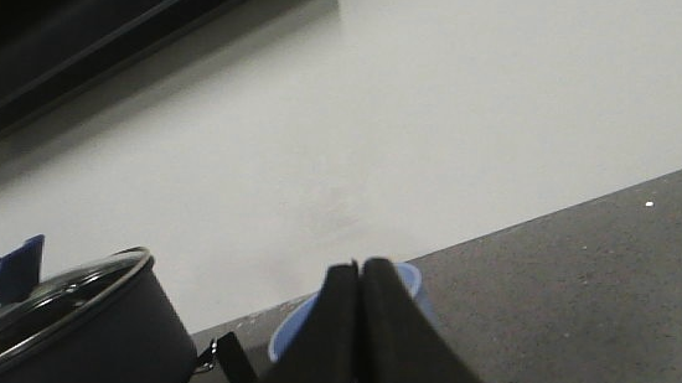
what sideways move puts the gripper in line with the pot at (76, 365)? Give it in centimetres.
Left by 16.7 centimetres
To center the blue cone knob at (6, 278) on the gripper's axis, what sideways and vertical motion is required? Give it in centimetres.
Left by 23.3 centimetres, down by 15.7 centimetres
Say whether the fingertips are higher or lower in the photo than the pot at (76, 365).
Higher
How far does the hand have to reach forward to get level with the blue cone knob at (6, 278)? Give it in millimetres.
252 millimetres
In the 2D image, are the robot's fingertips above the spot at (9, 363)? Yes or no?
Yes
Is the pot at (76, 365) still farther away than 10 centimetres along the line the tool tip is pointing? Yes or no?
Yes
